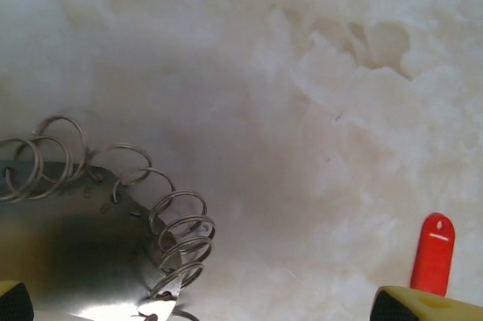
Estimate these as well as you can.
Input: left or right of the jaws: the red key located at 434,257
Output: right
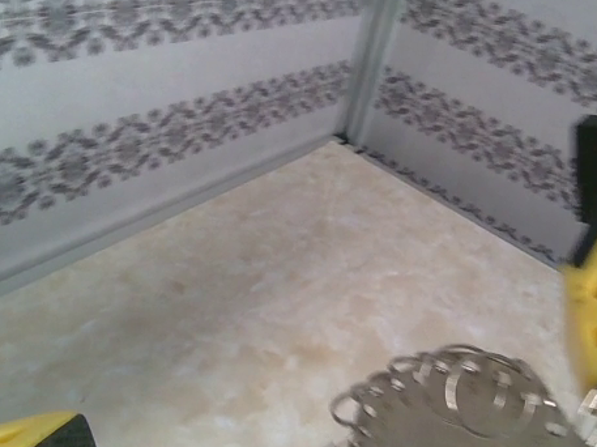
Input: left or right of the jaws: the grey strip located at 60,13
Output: left
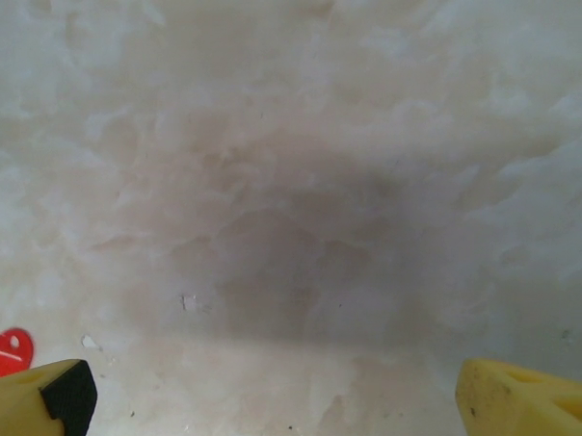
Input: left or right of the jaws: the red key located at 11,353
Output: left
